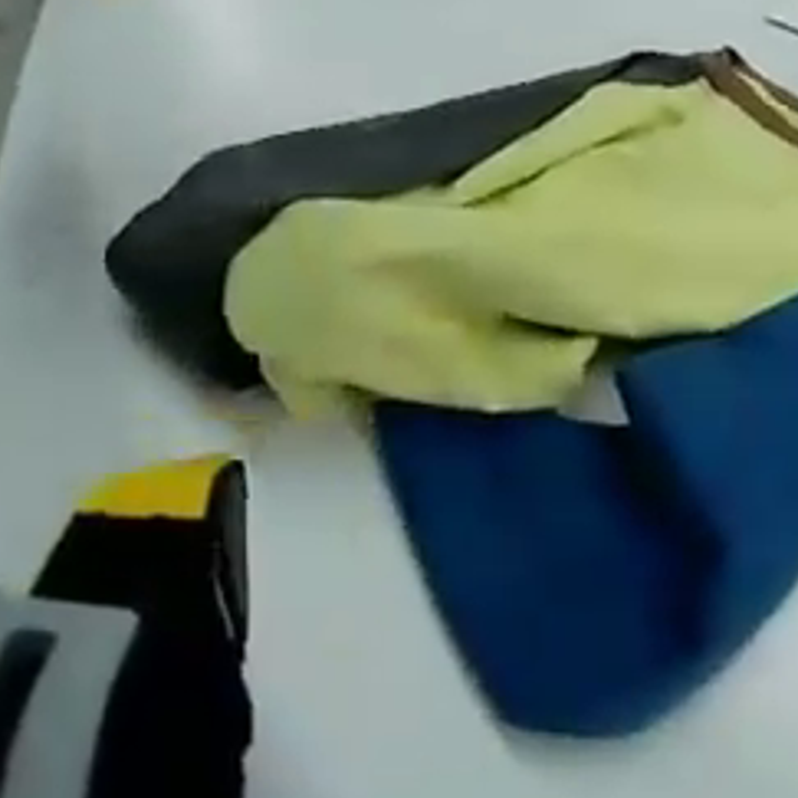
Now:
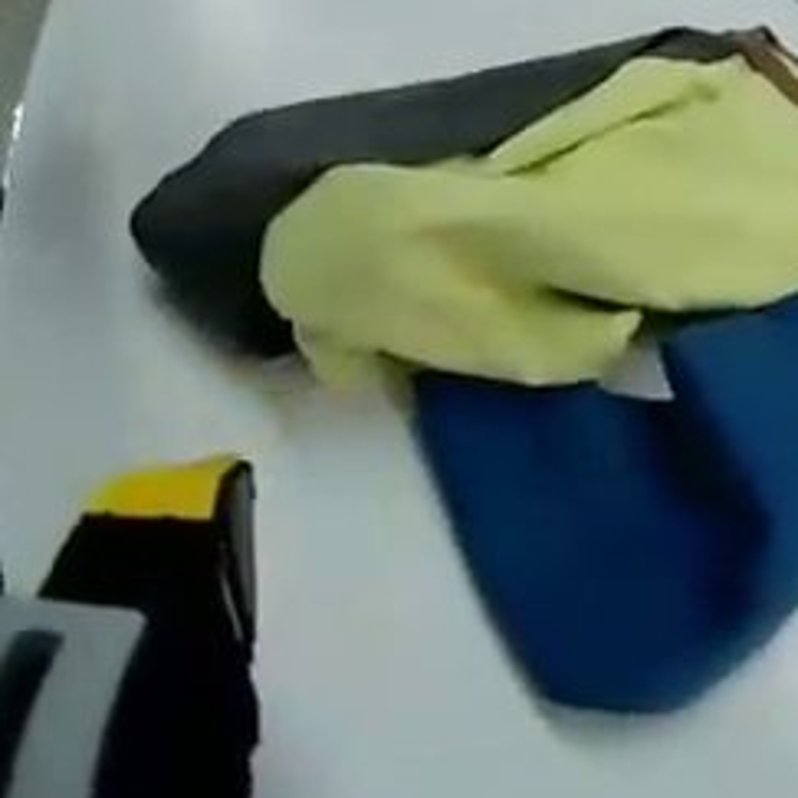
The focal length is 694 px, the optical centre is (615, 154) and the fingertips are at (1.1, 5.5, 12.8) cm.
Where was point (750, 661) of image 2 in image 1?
[709, 685]
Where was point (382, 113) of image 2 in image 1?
[352, 144]
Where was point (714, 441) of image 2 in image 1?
[669, 467]
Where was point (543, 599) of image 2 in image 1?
[503, 626]
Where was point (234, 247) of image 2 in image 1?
[203, 282]
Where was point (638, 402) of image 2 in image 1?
[597, 428]
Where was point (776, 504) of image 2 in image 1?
[732, 530]
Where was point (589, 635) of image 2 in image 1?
[548, 661]
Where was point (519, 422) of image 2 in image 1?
[478, 450]
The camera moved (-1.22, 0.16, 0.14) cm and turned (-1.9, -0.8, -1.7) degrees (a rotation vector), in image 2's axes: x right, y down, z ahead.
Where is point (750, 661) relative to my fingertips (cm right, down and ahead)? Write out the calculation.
Match in image 1: (709, 685)
Lens distortion: too large to triangulate
Estimated depth ≈ 14.7 cm
Right of the camera ≈ 3.6 cm
Down from the camera ≈ 13.6 cm
Offset = (right, down, depth) − fingertips = (3.6, 13.6, 14.7) − (1.1, 5.5, 12.8) = (2.5, 8.1, 1.9) cm
Would the fingertips close on that exact spot? no
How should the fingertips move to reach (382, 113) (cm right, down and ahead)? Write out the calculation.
Match in image 1: (352, 144)
Lens distortion: too large to triangulate
Estimated depth ≈ 32.1 cm
Right of the camera ≈ -11.2 cm
Down from the camera ≈ -2.0 cm
Offset = (right, down, depth) − fingertips = (-11.2, -2.0, 32.1) − (1.1, 5.5, 12.8) = (-12.3, -7.5, 19.3) cm
Would the fingertips close on that exact spot? no
